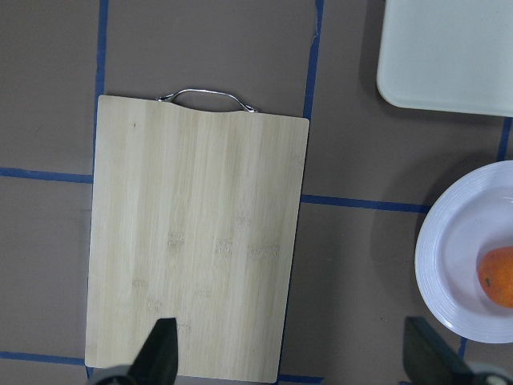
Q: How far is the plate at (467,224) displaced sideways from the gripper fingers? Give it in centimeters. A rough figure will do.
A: Right by 24 centimeters
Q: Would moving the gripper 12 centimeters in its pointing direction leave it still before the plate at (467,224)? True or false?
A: True
